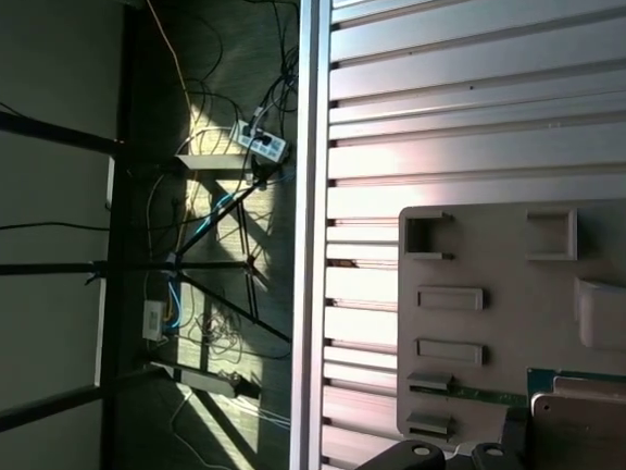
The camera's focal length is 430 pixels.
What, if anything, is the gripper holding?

Nothing that can be clearly seen

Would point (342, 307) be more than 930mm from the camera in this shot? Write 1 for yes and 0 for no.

0

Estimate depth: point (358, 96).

The camera is 382mm from point (358, 96).

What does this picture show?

It shows a ridged metal work surface with a grey molded plate and some parts on it, next to a dark floor with a tripod-like stand, cables and a power strip.

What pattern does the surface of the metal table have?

It has parallel ridges and grooves running across it.

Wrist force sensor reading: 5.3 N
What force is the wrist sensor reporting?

5.3 N

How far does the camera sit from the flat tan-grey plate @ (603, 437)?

Estimated at 132mm.

